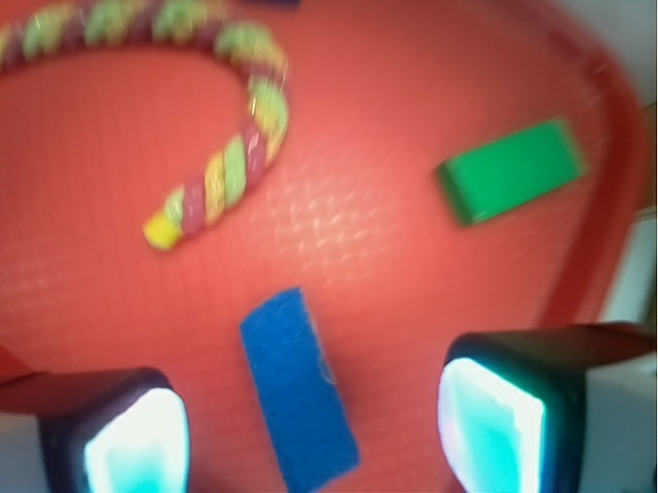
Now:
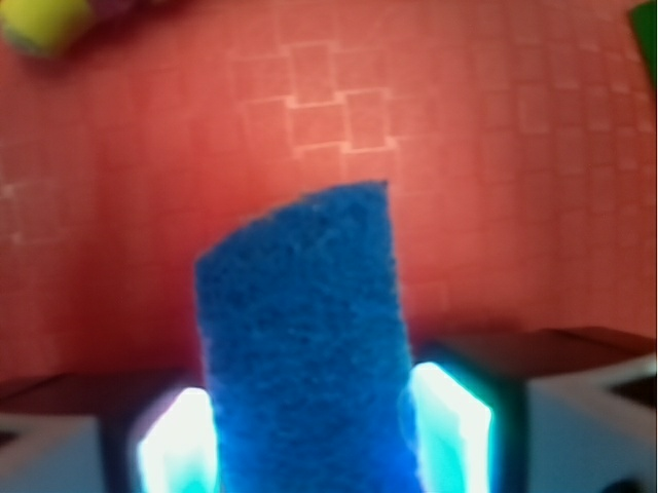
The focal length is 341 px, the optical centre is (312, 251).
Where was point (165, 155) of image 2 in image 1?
[212, 282]
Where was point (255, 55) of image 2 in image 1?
[246, 240]
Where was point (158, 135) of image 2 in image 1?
[210, 274]
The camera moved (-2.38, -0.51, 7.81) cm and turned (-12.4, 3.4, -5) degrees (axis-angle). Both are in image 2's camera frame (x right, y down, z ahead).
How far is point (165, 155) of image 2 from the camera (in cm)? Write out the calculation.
Match in image 1: (212, 282)
Lens distortion: small
Corrected for the turn = (212, 282) rotated by (12.4, -3.4, 5) degrees = (190, 198)
Shift in y = 198 - 155 = 43 px
Pixels from centre = 198 - 251 = -53 px
Depth = (focal length * move down - pixels from centre * move ahead) / shift = (341 * (-0.51) - (-53) * 7.81) / 43 = (-173.91 - (-413.93)) / 43 = 240.02 / 43 = 5.6 cm
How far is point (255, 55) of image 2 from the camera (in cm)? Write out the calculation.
Match in image 1: (246, 240)
Lens distortion: small
Corrected for the turn = (246, 240) rotated by (12.4, -3.4, 5) degrees = (227, 157)
Shift in y = 157 - 55 = 102 px
Pixels from centre = 157 - 251 = -94 px
Depth = (focal length * move down - pixels from centre * move ahead) / shift = (341 * (-0.51) - (-94) * 7.81) / 102 = (-173.91 - (-734.14)) / 102 = 560.23 / 102 = 5.5 cm
